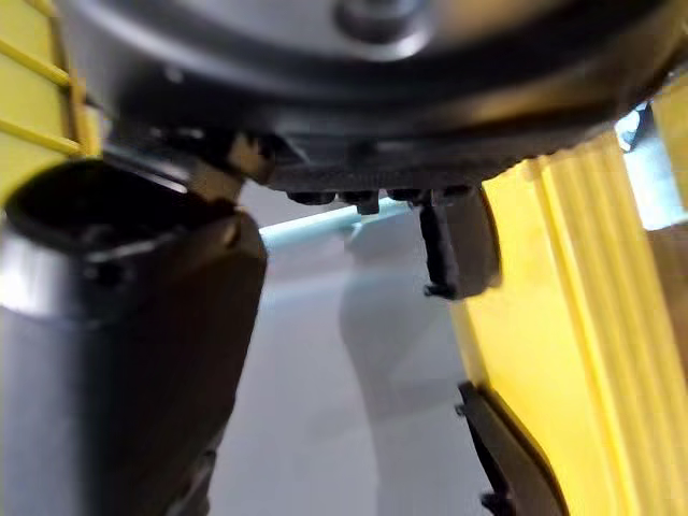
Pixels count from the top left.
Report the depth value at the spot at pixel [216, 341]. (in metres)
0.062 m

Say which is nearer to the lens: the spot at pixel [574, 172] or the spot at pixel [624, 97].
the spot at pixel [624, 97]

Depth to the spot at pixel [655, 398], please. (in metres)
0.171 m

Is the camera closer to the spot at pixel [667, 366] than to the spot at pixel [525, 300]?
yes

